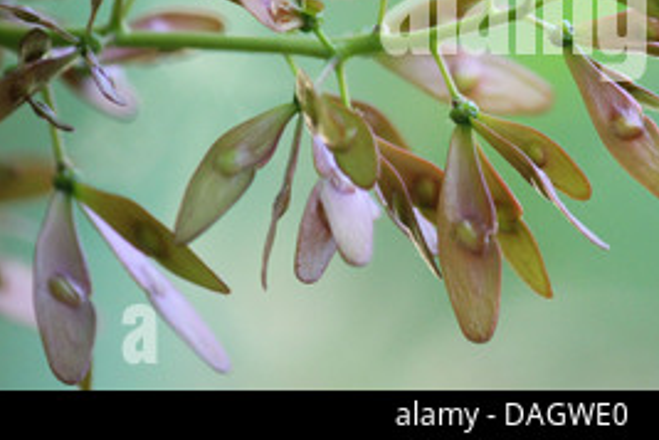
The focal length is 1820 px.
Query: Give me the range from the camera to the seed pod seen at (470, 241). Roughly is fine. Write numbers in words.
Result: Three hundred twenty-one millimetres
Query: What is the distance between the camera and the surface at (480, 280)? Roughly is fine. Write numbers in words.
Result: Three hundred nineteen millimetres
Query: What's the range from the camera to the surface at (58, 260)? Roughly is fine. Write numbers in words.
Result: Three hundred forty-five millimetres
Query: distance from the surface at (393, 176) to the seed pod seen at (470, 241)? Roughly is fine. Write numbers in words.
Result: Eighteen millimetres
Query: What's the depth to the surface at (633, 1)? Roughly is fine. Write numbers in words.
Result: Three hundred sixteen millimetres
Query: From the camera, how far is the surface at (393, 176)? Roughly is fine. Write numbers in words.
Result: Three hundred twenty-four millimetres
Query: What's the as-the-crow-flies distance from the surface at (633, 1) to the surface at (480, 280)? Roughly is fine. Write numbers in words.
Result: Fifty-six millimetres
